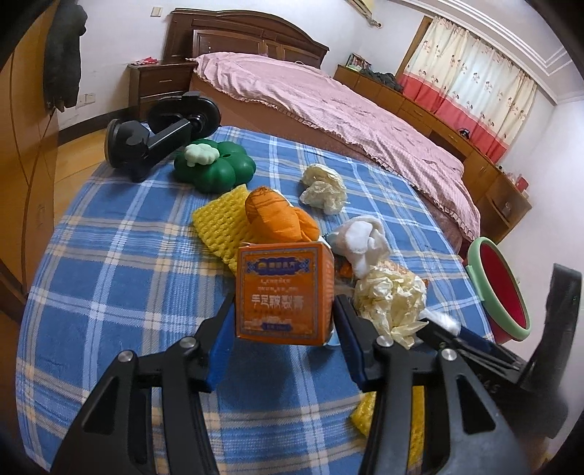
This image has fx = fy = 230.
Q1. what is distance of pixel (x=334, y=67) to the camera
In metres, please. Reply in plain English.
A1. 2.596 meters, roughly.

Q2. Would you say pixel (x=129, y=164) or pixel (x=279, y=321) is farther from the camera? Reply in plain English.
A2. It's pixel (x=129, y=164).

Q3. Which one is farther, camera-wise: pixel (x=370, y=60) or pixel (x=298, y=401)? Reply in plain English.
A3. Farther: pixel (x=370, y=60)

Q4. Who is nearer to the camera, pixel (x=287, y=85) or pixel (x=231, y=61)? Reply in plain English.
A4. It looks like pixel (x=287, y=85) is nearer.

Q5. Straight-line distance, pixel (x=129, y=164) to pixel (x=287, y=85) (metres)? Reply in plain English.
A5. 1.185 meters

